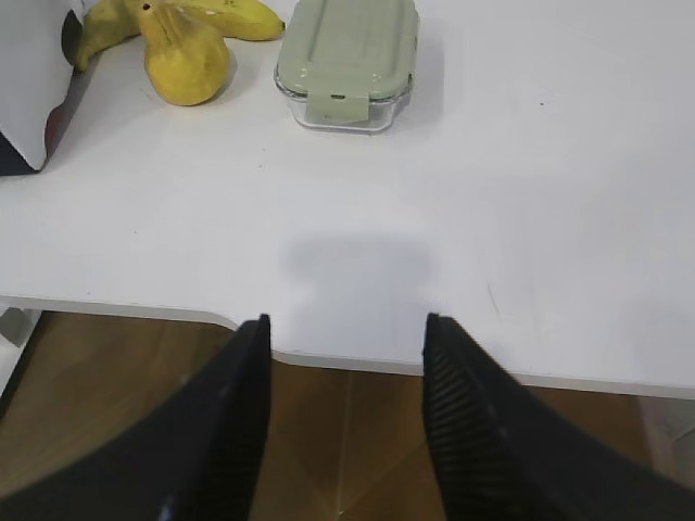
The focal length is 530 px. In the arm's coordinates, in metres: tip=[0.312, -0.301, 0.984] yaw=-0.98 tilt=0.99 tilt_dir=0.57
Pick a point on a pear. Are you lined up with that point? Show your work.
Pear: at (187, 53)
Going straight down, the gripper lands at: (332, 484)
Gap right in the image ~ -0.114 m
Gap up in the image ~ 0.310 m
Image right, in the arm's axes = (cos(yaw), sin(yaw)) = (cos(-0.98), sin(-0.98)) = (0.557, -0.830)
Image up, in the arm's axes = (-sin(yaw), cos(yaw)) = (0.830, 0.557)
Move = gap right * image right + gap up * image up = -0.114 * (0.557, -0.830) + 0.310 * (0.830, 0.557) = (0.194, 0.267) m
New position = tip + move = (0.312, -0.301) + (0.194, 0.267) = (0.506, -0.034) m
Length of the move = sqrt(0.194**2 + 0.267**2) = 0.330 m
Lined up (within 0.02 m)? 0.330 >= 0.02, so no
